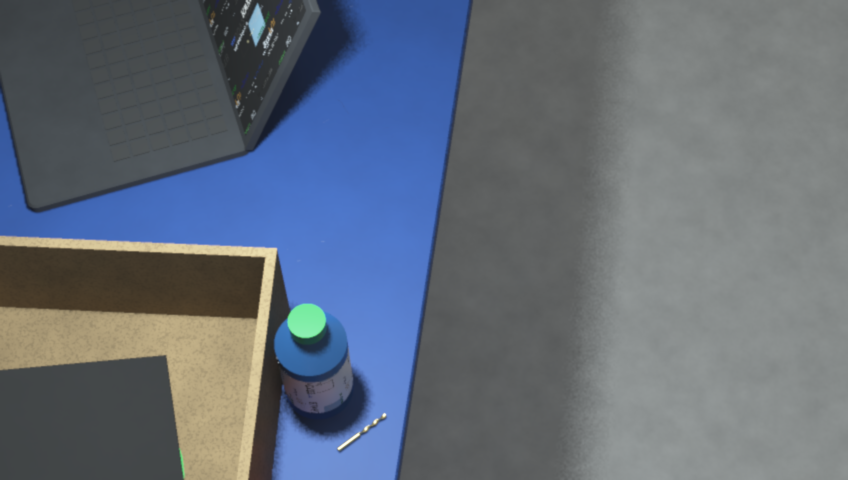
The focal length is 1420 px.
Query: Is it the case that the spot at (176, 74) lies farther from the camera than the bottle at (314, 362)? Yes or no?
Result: Yes
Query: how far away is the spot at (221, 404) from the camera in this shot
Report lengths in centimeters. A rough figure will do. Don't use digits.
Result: One hundred twenty-three centimetres
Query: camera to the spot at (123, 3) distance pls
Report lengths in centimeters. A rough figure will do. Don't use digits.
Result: One hundred forty-four centimetres
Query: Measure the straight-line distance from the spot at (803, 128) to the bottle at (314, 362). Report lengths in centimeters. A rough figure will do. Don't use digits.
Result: One hundred forty-nine centimetres
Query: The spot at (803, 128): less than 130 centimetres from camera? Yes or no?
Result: No
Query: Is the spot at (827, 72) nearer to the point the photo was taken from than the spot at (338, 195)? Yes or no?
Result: No
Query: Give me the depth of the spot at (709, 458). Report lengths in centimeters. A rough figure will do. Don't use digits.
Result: Two hundred twelve centimetres
